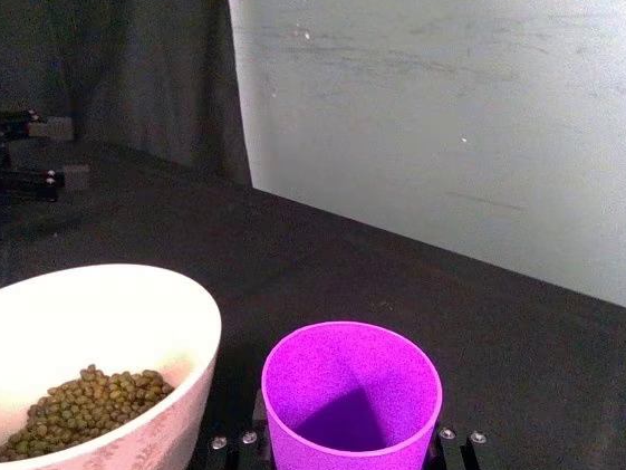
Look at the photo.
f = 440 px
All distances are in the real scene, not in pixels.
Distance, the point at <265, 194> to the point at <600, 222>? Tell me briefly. Straight line: 46.1 centimeters.
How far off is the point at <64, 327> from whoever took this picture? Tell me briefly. Maybe 24.4 centimeters.
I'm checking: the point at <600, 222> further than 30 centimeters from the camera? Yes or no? Yes
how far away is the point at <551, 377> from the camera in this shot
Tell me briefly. Roughly 28.0 centimeters from the viewpoint.
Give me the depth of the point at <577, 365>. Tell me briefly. 28.9 centimeters, roughly.
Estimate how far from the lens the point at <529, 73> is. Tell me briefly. Approximately 59.5 centimeters.
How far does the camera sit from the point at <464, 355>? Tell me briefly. Looks like 29.8 centimeters.
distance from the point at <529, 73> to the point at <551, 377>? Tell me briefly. Close to 46.5 centimeters.
